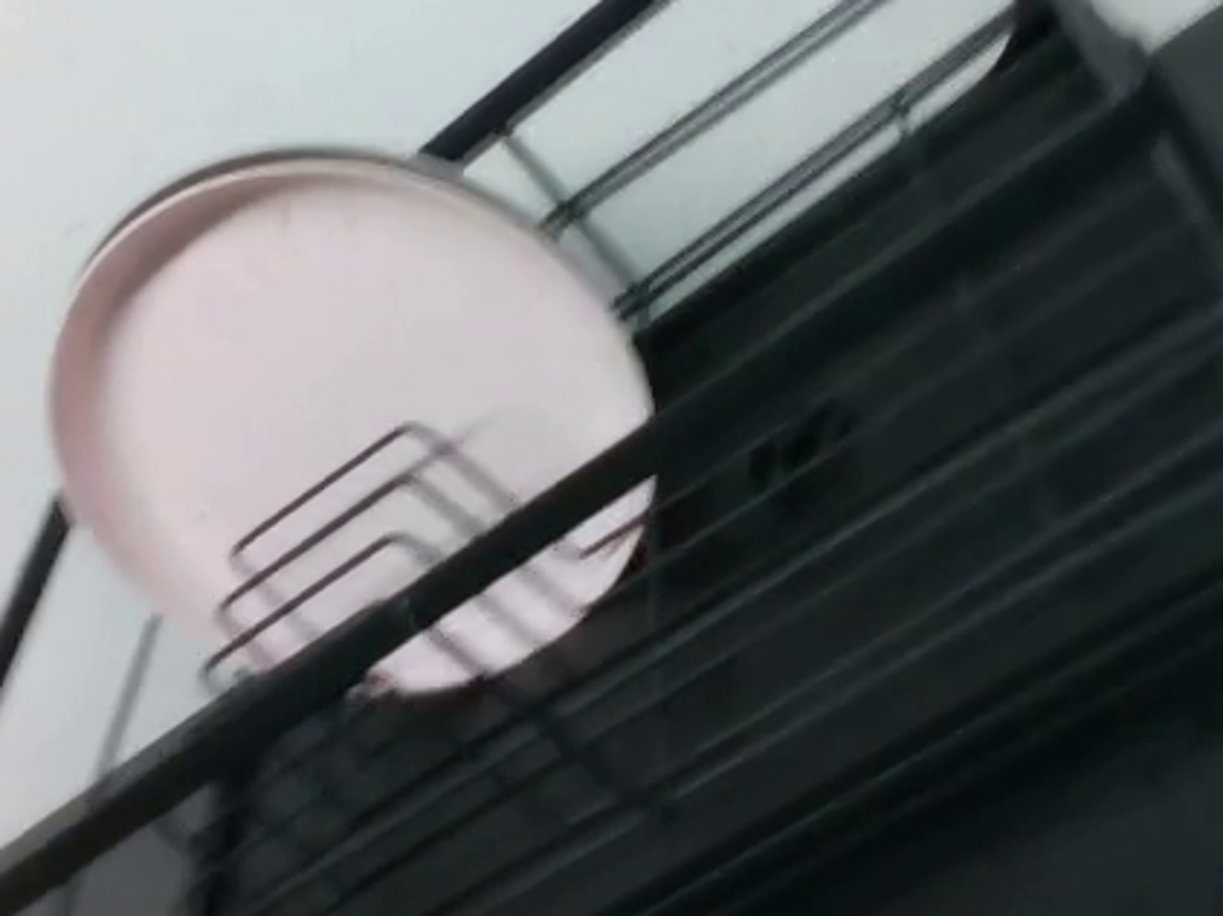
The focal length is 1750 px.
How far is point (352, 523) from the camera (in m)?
0.588
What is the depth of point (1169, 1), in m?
0.678
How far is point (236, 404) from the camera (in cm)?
57.5
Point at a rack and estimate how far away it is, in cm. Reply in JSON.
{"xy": [1001, 442], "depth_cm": 49.2}
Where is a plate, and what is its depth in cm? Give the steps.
Location: (331, 355)
Edges: (81, 527), (526, 222)
Apparent span = √((526 - 81)² + (527 - 222)²) = 539 px
Physical span ≈ 18.2 cm
Distance from the camera = focal length × physical span / apparent span = 1750 × 18.2 / 539 = 59.1 cm
